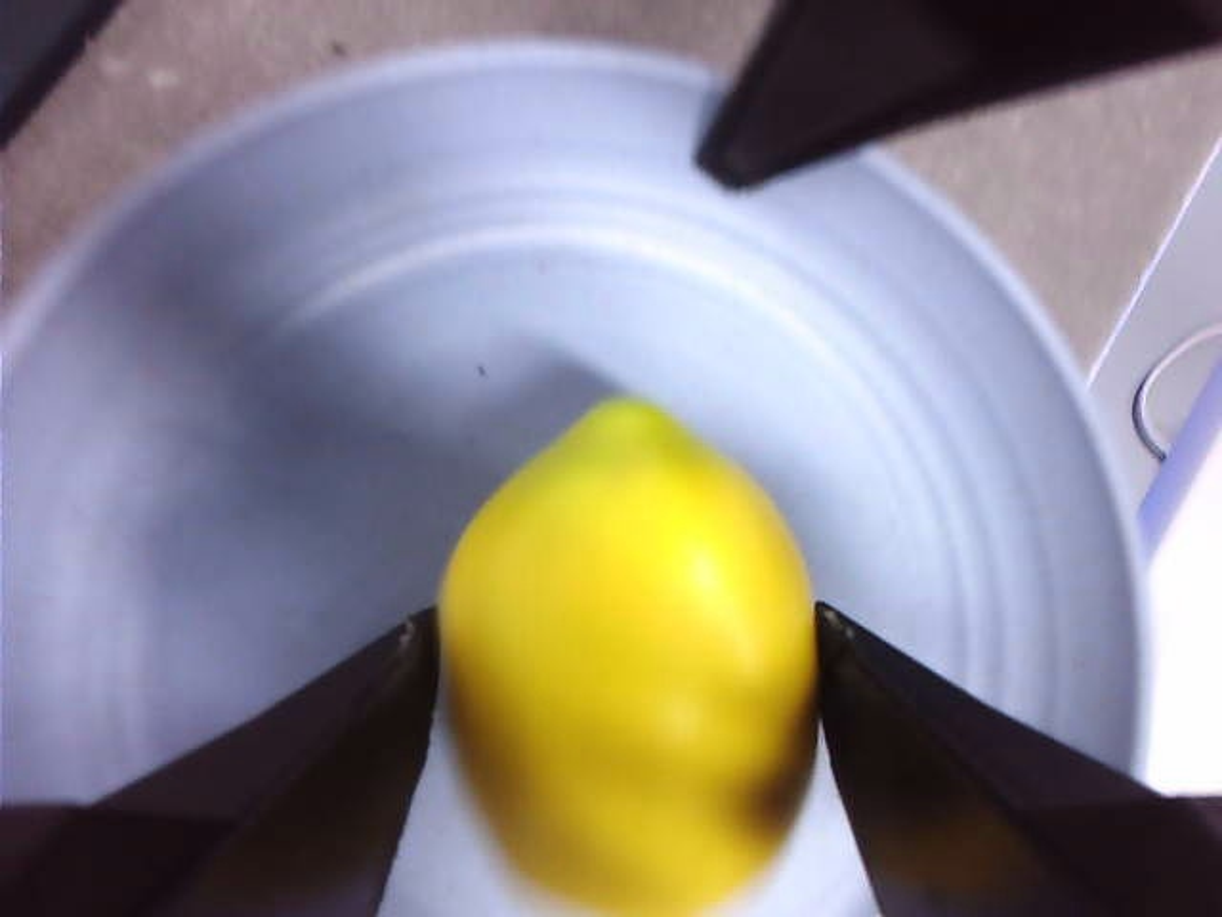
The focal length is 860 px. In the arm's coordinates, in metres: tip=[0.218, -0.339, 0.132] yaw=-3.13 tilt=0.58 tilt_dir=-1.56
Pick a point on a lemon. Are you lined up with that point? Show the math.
Lemon: at (631, 621)
Spot straight below the gripper: (624, 635)
Offset right in the image ≈ 0.001 m
Offset up in the image ≈ 0.001 m
Image right, in the arm's axes = (cos(yaw), sin(yaw)) = (cos(-3.13), sin(-3.13)) = (-1.000, -0.012)
Image up, in the arm's axes = (-sin(yaw), cos(yaw)) = (0.012, -1.000)
Move = offset right · image right + offset up · image up = 0.001 · (-1.000, -0.012) + 0.001 · (0.012, -1.000) = (-0.001, -0.001) m
New position = tip + move = (0.218, -0.339) + (-0.001, -0.001) = (0.217, -0.340) m
Distance to move = √((-0.001)² + (-0.001)²) = 0.001 m
Lined up (within 0.02 m)? 0.001 < 0.02, so yes
